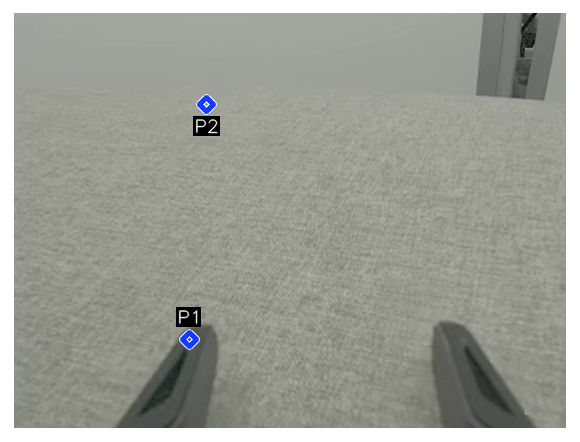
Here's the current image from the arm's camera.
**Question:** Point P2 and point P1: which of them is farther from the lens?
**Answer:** Point P2.

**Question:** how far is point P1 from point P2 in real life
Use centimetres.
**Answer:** Around 17.5 cm.

